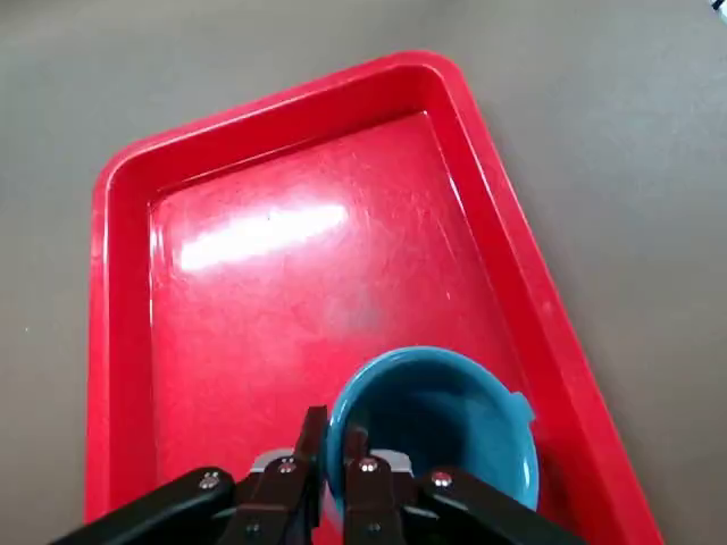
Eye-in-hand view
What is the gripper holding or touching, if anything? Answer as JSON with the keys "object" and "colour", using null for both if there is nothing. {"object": "cup", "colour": "blue"}
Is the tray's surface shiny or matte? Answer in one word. Shiny
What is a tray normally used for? A tray is normally used for carrying or holding items.
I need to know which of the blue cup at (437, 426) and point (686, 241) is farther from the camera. Point (686, 241)
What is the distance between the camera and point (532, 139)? 28.5 centimetres
